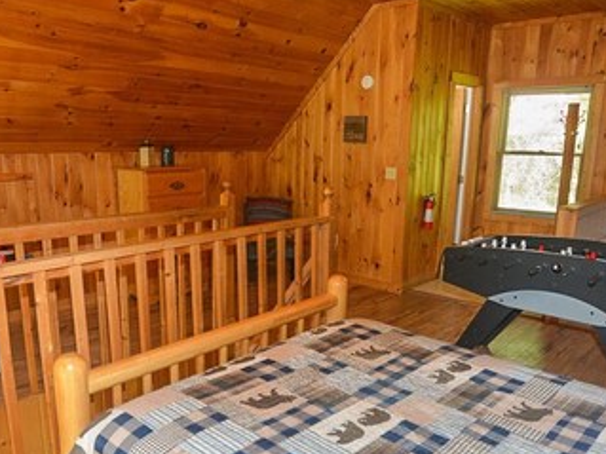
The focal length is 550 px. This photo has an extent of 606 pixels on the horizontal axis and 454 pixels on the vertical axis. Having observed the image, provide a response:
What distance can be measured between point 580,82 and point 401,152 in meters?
1.88

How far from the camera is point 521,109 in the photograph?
584cm

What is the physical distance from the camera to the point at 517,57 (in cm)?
575

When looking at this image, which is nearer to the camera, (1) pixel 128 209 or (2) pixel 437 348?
(2) pixel 437 348

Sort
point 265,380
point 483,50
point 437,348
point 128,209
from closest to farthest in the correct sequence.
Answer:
point 265,380
point 437,348
point 128,209
point 483,50

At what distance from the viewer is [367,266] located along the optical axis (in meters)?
5.42

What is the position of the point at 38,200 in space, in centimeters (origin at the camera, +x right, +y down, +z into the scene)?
(-214, -21, 441)

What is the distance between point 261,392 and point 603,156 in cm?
482

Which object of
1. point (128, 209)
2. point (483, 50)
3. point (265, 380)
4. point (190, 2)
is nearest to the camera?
point (265, 380)

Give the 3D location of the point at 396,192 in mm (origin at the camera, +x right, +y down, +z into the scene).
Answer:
(844, -298, 5138)

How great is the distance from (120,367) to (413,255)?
3922 millimetres

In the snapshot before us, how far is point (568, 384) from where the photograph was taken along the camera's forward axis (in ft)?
6.34

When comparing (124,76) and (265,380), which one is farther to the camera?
(124,76)

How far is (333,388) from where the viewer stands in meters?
1.84

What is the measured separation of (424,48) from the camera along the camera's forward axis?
5019 mm

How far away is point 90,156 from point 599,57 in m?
4.67

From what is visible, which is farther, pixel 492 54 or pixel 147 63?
pixel 492 54

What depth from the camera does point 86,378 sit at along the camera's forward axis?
170 cm

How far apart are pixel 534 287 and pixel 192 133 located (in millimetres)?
3431

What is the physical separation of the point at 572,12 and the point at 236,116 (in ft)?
10.6

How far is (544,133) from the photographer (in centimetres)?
572

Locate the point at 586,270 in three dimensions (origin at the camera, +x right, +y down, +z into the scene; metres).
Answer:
(1.41, 0.23, 2.82)

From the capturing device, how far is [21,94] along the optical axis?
3.75m
